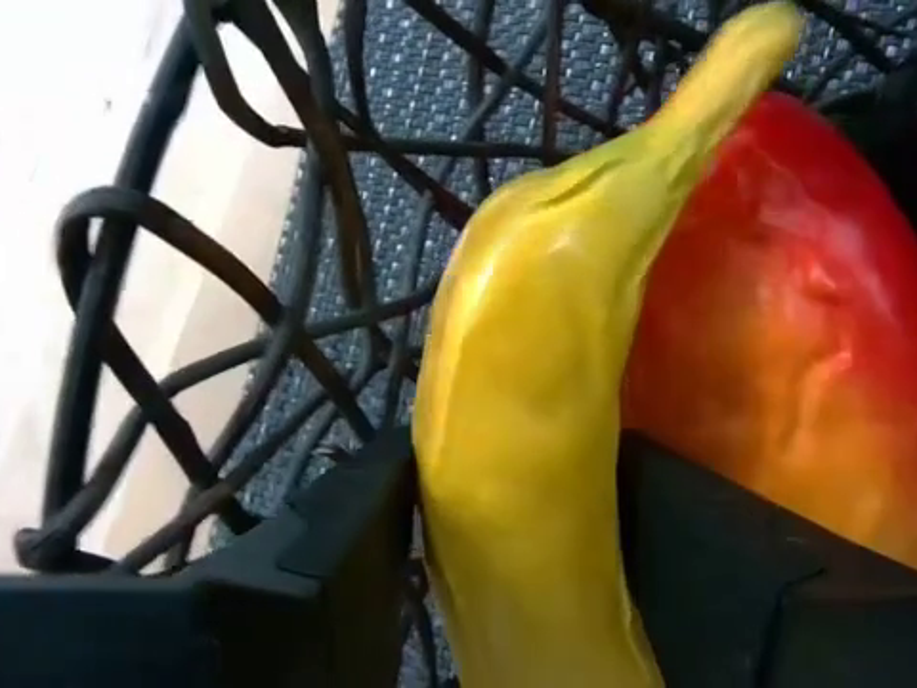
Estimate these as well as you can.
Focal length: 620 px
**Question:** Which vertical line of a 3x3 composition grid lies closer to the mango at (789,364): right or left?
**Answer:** right

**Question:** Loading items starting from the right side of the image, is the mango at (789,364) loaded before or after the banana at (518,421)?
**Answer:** before

